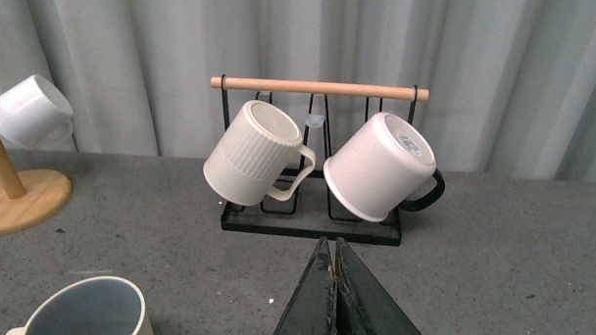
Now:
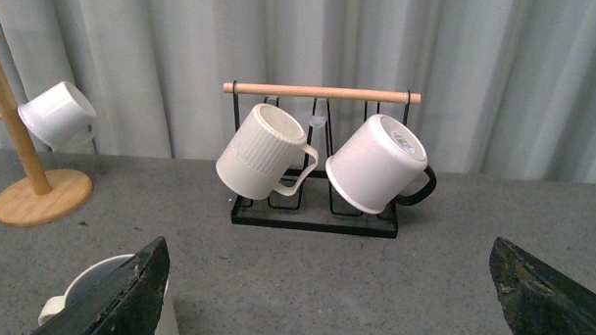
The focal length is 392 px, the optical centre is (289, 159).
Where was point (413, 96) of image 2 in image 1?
[420, 92]
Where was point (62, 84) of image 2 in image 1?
[32, 79]
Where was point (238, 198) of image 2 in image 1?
[228, 203]
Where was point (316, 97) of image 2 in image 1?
[313, 92]
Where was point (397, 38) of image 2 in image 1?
[401, 27]
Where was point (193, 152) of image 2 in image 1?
[181, 149]
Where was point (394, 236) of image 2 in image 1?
[398, 244]
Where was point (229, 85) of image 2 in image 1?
[217, 80]
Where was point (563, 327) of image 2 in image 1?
on the gripper
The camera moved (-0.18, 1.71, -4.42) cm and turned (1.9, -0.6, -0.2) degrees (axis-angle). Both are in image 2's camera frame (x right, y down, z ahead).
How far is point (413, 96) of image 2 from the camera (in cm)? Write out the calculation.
Match in image 1: (420, 92)
Lens distortion: small
With the camera's turn undone = (420, 92) rotated by (-1.9, 0.6, 0.2) degrees = (424, 106)
Disparity in x = 424 - 413 = 11 px
Pixels from centre = 424 - 289 = 135 px
Depth = (focal length × move right - pixels from centre × move ahead) / disparity = (392 × (-0.18) - 135 × (-4.42)) / 11 = (-70.56 - (-596.7)) / 11 = 526.14 / 11 = 47.8 cm
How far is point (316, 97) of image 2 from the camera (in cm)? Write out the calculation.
Match in image 1: (313, 92)
Lens distortion: small
With the camera's turn undone = (313, 92) rotated by (-1.9, 0.6, 0.2) degrees = (317, 105)
Disparity in y = 105 - 97 = 8 px, too small to triangulate
Depth ≈ 50.0 cm
